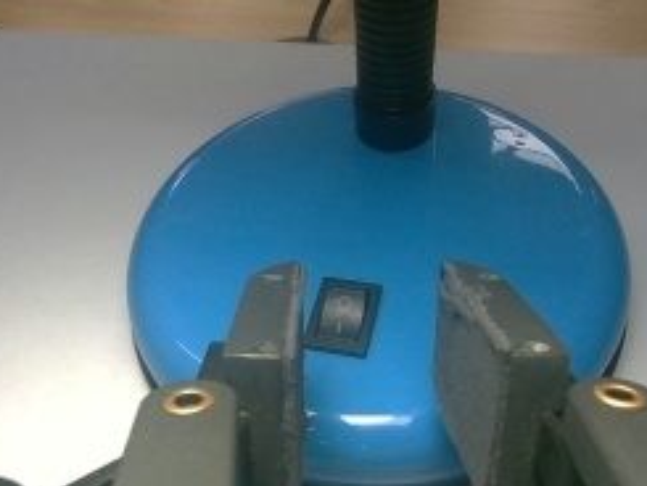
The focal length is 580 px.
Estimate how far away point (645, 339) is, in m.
0.160
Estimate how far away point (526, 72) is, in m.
0.236
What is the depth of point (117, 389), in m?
0.162
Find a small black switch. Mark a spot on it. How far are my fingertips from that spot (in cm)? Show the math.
Where the fingertips would meet: pixel (374, 350), depth: about 11.2 cm
Small black switch: pixel (339, 318), depth: about 13.8 cm
Ahead = object depth - fingertip depth = 13.8 - 11.2 = 2.6 cm
Right of the fingertips: about -0.6 cm
Down from the fingertips: about -0.6 cm
Total distance = sqrt(ahead^2 + right^2 + down^2) = sqrt(2.6^2 + (-0.6)^2 + (-0.6)^2) = 2.7 cm
